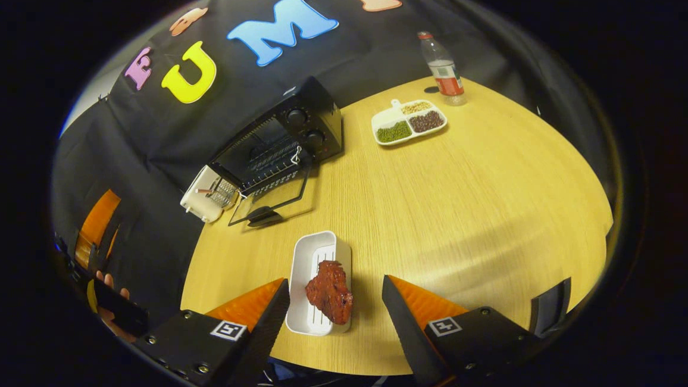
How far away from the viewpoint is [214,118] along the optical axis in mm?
636

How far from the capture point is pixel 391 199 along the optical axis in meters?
0.290

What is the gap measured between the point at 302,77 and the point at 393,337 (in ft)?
2.648

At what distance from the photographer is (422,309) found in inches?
3.28

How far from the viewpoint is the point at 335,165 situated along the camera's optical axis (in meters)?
0.424

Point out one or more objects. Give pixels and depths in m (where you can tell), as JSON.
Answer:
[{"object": "white tray", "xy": [312, 264], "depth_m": 0.281}, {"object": "plastic bottle", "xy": [443, 69]}, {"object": "oven", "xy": [288, 135]}]

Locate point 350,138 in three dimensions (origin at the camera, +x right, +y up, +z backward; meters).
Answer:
(0.019, 0.162, -0.475)

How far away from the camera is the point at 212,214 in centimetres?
59.9

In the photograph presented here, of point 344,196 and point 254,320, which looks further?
point 344,196

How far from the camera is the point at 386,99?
0.533 m

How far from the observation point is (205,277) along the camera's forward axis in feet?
1.446

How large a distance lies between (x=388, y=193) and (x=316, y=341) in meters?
0.281

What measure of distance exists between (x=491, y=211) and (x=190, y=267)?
3.200 feet

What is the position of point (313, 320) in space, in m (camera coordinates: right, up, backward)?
(-0.040, -0.206, -0.215)

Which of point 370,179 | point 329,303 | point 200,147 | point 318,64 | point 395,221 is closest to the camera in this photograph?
point 329,303

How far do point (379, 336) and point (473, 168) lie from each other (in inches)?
11.49

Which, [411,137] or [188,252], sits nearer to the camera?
[411,137]

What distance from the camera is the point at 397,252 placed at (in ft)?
0.754
